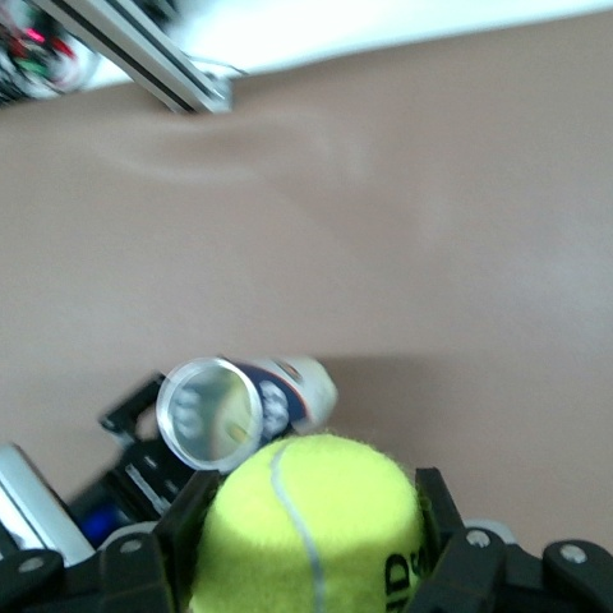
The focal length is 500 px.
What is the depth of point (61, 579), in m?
0.103
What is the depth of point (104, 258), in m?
0.587
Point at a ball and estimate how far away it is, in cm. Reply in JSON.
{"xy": [308, 524], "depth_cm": 11.6}
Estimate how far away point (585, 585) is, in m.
0.093
